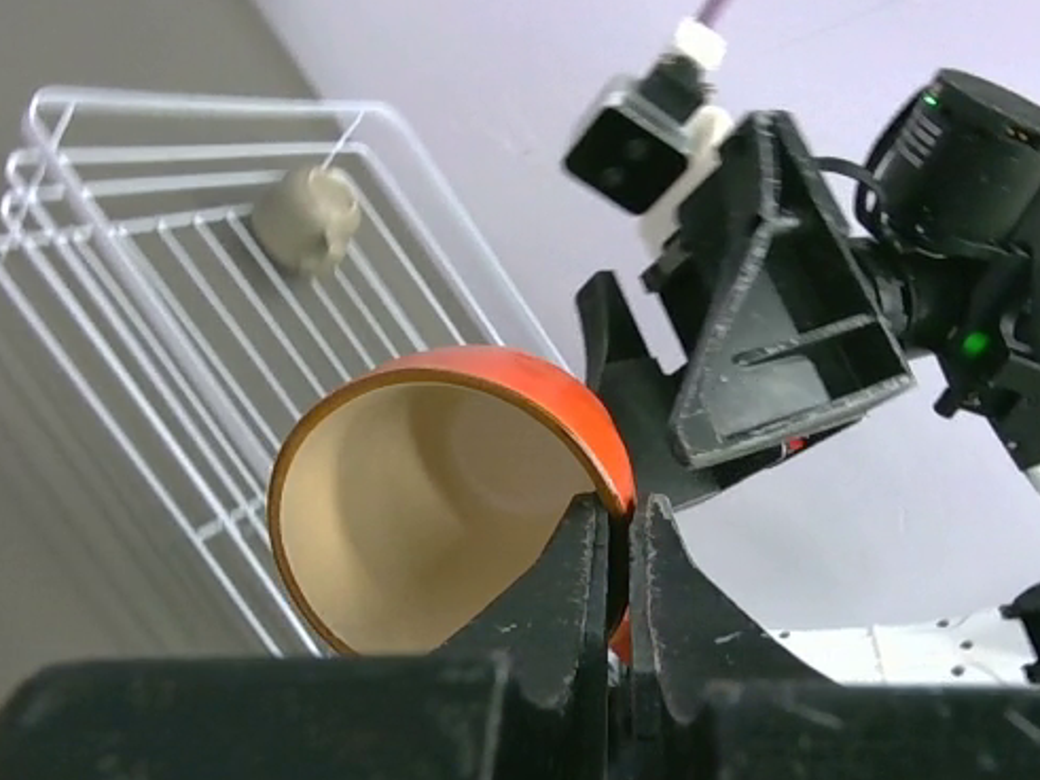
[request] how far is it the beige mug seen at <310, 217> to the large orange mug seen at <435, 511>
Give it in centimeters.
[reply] About 48 centimeters.
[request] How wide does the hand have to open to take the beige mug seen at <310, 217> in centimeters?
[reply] About 8 centimeters.
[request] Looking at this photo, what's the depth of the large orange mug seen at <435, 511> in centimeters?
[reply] About 17 centimeters.
